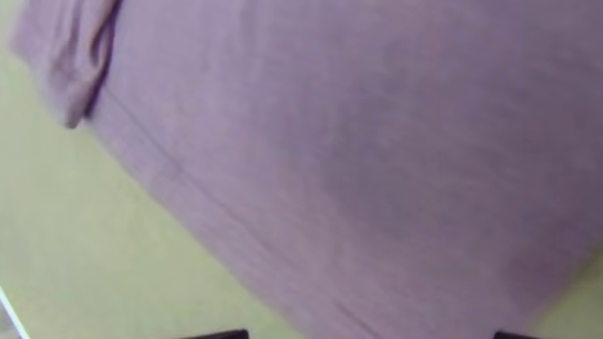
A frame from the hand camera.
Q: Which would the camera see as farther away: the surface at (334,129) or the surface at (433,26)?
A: the surface at (334,129)
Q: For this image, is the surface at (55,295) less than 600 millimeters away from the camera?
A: yes
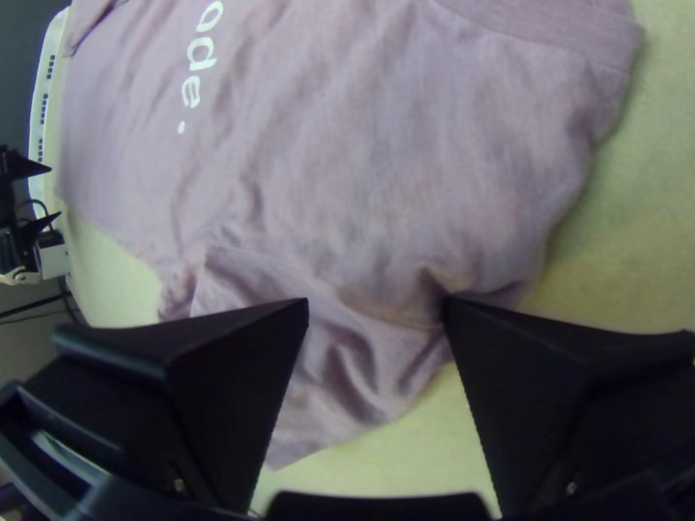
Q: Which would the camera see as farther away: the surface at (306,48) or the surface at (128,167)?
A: the surface at (128,167)
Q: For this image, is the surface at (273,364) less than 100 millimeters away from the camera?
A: yes
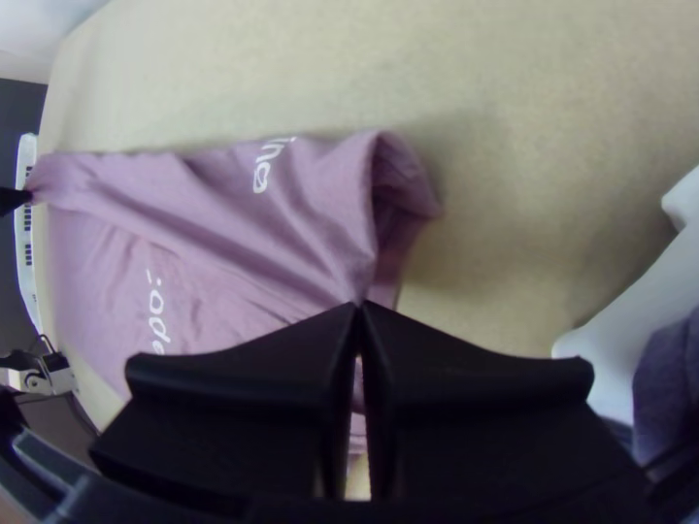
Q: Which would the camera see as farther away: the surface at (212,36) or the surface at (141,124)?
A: the surface at (141,124)
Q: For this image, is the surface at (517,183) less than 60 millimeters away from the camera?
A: no
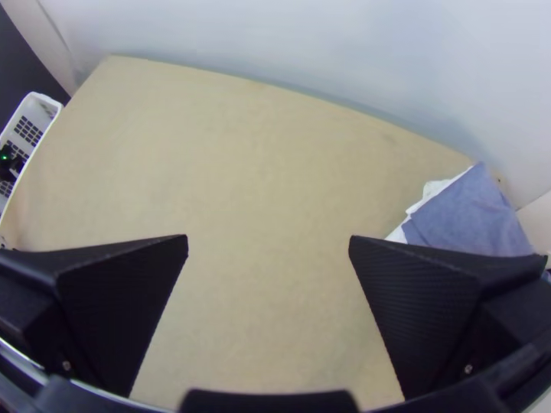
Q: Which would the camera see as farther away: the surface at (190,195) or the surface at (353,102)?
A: the surface at (353,102)
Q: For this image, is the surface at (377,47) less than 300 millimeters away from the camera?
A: no
